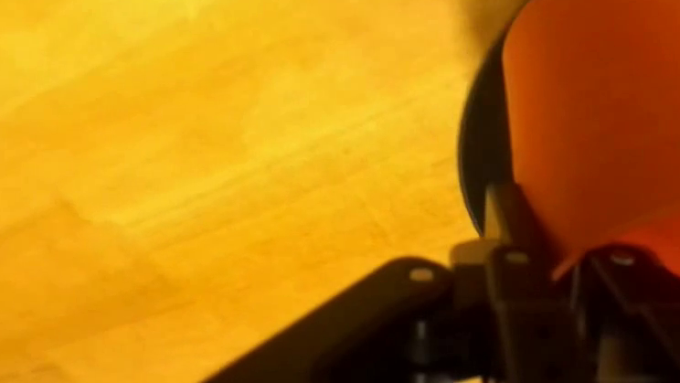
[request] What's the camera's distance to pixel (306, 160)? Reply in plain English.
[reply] Pixel (306, 160) sits about 34.5cm away.
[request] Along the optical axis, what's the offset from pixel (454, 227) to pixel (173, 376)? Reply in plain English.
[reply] Pixel (173, 376) is farther by 15.0cm.
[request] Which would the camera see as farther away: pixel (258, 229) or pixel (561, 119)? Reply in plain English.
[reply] It's pixel (258, 229).
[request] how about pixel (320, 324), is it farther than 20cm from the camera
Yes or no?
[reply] no
